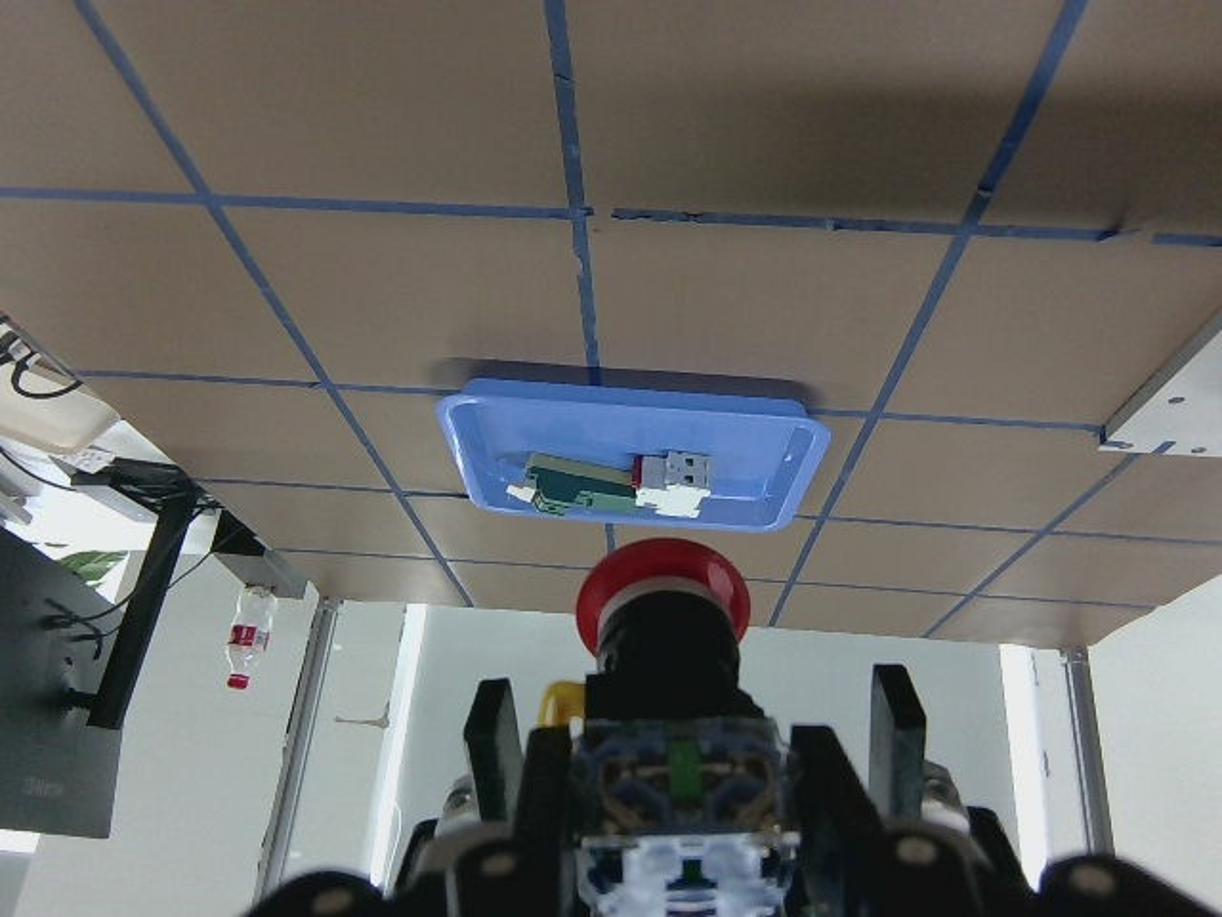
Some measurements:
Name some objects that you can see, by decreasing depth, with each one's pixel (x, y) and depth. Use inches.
- plastic bottle: [249, 637], 55.4 in
- black monitor: [58, 770], 43.2 in
- blue plastic tray: [766, 453], 32.8 in
- white metal bracket: [1180, 405], 26.8 in

